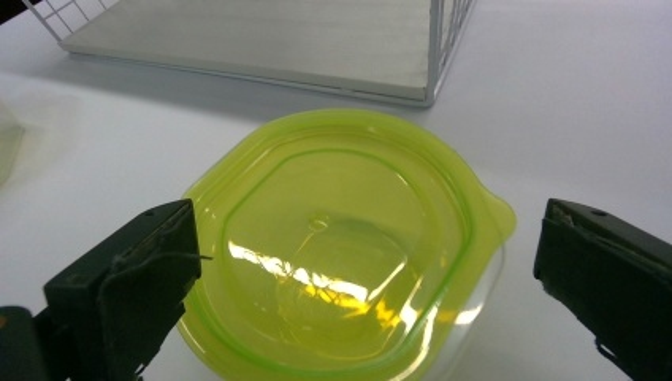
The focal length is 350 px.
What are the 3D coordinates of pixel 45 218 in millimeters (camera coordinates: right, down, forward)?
(-193, 19, 228)

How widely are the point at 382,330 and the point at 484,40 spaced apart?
228 mm

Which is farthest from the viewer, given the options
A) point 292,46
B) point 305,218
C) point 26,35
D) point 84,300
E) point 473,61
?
point 26,35

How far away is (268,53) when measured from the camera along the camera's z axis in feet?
0.889

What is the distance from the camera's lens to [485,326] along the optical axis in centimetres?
14.4

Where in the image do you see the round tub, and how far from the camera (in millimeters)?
(341, 245), 168 millimeters

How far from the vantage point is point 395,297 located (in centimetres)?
14.4

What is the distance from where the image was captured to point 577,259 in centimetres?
7.4

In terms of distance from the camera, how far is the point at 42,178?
0.254 m

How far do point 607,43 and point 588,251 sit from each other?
24.0 cm

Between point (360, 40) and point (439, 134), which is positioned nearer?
point (439, 134)

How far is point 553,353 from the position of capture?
0.134 m

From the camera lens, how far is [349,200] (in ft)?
0.596

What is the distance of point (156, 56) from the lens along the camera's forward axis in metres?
0.307

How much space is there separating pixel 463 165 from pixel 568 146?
6.1 centimetres

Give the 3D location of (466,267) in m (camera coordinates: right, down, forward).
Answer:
(0.057, 0.034, 0.149)

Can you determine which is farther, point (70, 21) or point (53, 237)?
point (70, 21)

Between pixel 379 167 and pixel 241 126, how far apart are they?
113mm
